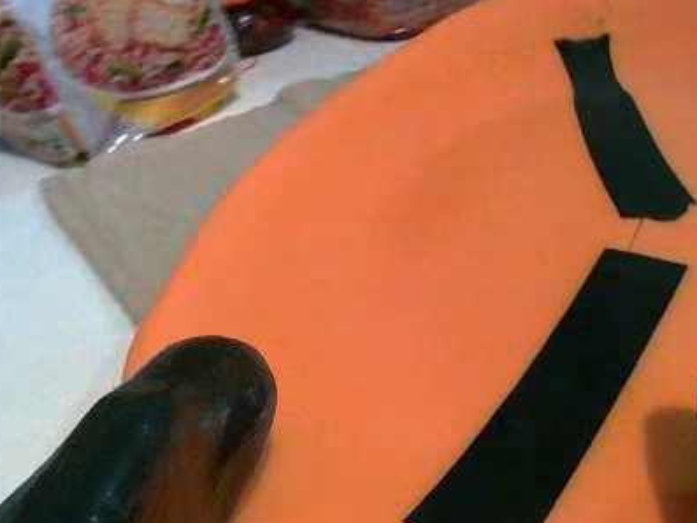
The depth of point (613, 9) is 0.204 meters.
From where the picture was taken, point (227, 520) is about 0.088 meters away.
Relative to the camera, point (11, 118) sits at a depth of 0.280 meters.
